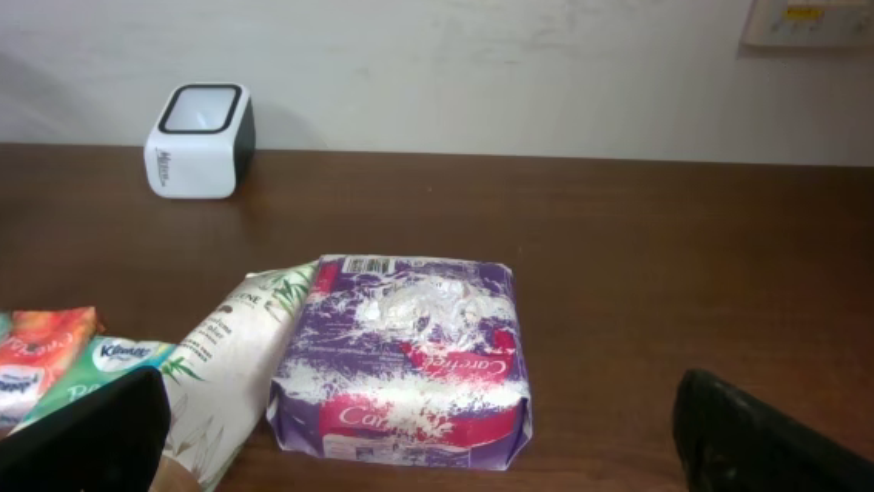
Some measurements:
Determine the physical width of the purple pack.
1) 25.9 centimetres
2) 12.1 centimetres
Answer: 2) 12.1 centimetres
